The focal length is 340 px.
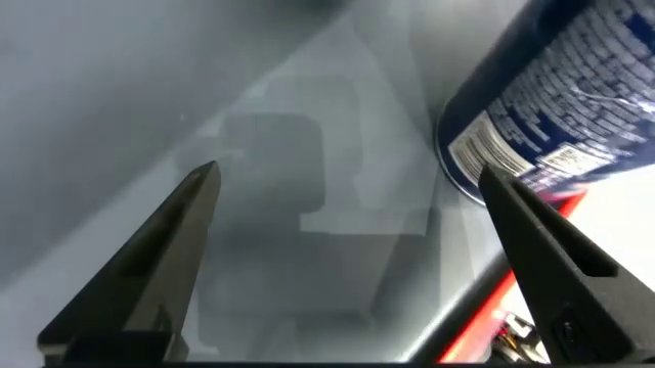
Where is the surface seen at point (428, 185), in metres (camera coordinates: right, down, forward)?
(0.044, -0.003, 0.146)

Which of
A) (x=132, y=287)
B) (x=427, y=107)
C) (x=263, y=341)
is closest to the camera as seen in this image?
(x=132, y=287)

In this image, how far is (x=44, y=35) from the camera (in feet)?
0.54

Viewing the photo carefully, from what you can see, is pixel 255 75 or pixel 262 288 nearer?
pixel 262 288

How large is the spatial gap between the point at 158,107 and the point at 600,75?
164 mm

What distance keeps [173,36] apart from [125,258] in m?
0.13

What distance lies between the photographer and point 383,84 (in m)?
0.16

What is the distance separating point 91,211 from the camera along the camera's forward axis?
0.471 feet

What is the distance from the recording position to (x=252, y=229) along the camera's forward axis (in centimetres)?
14.2

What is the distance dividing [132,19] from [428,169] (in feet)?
0.54

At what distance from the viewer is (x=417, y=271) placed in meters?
0.14

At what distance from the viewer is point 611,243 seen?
15.4 cm

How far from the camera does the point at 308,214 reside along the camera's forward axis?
0.14 m

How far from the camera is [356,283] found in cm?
13.6

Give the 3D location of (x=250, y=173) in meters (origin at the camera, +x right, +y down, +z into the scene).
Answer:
(-0.035, -0.008, 0.148)

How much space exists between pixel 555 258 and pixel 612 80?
44 millimetres

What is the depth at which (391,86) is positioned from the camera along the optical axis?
0.16 metres

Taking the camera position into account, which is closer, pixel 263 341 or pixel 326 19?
pixel 263 341

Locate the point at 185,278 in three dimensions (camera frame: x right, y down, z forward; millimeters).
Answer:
(-40, 24, 94)

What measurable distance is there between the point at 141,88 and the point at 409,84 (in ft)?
0.42

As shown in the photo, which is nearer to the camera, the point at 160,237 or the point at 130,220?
the point at 160,237

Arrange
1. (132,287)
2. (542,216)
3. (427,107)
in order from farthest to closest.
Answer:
(427,107) > (542,216) > (132,287)

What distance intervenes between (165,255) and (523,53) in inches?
4.31
